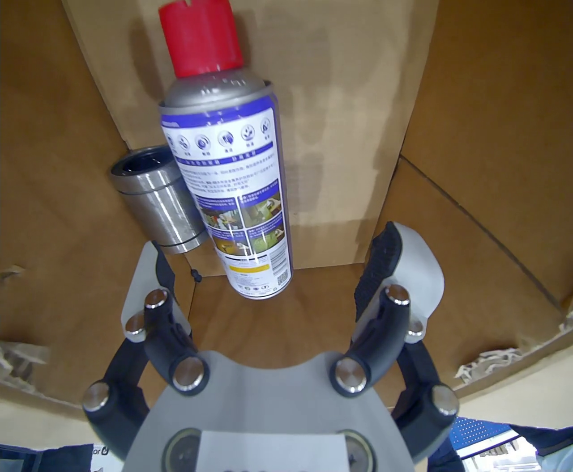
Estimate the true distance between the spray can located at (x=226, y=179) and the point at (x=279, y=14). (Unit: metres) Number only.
0.101

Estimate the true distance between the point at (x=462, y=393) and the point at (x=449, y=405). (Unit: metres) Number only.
0.126

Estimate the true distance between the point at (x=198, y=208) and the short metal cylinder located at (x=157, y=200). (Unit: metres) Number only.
0.028

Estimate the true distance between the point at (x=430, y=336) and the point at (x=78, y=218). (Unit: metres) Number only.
0.251

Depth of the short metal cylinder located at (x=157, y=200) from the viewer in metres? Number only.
0.136

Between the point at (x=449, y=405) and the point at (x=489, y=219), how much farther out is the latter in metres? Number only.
0.049

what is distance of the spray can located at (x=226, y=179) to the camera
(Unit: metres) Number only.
0.108

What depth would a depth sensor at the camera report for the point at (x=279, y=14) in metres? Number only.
0.114

